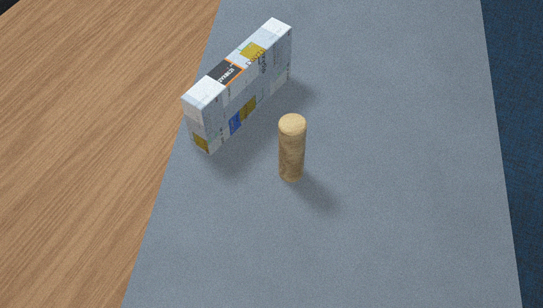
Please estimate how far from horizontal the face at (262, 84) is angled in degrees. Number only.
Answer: 90
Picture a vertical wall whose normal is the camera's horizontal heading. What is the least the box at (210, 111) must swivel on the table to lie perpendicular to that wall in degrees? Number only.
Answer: 38
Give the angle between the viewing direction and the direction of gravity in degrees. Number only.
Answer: 35
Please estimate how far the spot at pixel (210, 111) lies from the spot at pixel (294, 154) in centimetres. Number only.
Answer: 8.2
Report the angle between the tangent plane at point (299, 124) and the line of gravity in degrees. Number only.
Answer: 90
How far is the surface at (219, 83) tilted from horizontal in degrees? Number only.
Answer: 0
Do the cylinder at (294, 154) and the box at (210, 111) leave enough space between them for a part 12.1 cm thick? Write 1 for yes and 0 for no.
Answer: 0
